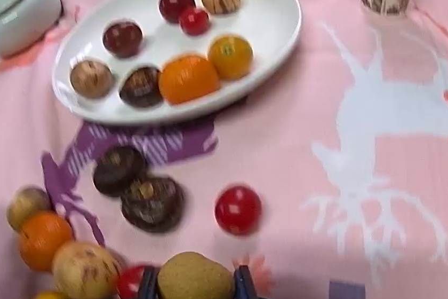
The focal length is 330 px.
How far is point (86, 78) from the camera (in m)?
0.276
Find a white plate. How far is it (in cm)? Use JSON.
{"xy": [266, 19], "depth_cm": 29.6}
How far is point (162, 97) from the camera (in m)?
0.253
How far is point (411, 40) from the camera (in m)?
0.243
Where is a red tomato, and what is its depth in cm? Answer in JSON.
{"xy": [239, 204], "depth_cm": 19.9}
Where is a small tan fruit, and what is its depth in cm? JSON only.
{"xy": [195, 289], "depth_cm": 11.1}
